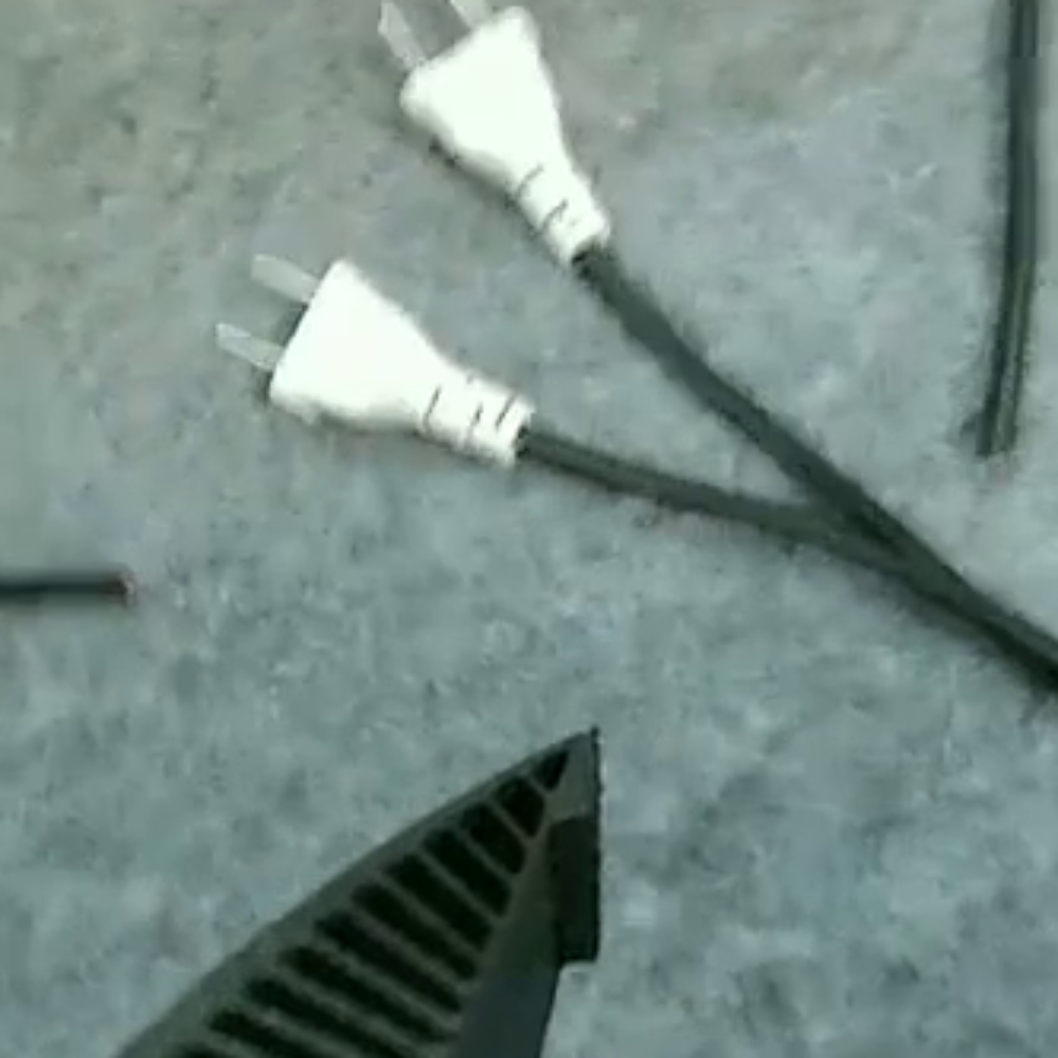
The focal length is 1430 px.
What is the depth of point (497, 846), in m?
0.12
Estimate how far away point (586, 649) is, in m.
0.21
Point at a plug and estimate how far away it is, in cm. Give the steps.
Location: (484, 96)
Opposite edges: (438, 139), (554, 95)
Size in pixels = √((554 − 438)² + (139 − 95)²) = 124 px
Actual size ≈ 2.0 cm
Distance from the camera = focal length × actual size ÷ size in pixels = 1430 × 2.0 ÷ 124 = 23.1 cm
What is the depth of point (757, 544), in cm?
21.4
